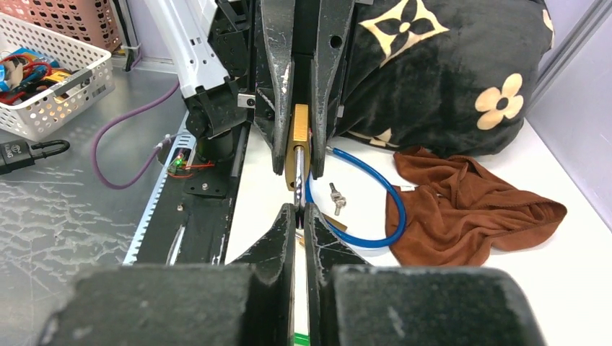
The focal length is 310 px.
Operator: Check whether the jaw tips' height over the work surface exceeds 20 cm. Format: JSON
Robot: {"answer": true}
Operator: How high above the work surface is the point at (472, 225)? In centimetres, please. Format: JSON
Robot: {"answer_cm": 2.0}
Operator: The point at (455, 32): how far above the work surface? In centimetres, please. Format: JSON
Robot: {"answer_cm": 23.0}
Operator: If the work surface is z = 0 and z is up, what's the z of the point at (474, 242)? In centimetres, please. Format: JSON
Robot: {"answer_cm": 1.8}
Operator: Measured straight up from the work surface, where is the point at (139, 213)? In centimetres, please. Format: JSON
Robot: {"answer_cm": 0.0}
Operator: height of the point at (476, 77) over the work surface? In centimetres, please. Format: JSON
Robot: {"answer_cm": 17.5}
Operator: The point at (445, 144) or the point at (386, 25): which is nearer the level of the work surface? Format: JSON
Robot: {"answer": "point at (445, 144)"}
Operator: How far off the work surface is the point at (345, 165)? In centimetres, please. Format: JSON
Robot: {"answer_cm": 0.0}
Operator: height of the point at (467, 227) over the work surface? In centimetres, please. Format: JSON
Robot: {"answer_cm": 1.9}
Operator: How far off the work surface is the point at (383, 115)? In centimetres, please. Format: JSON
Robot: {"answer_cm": 8.0}
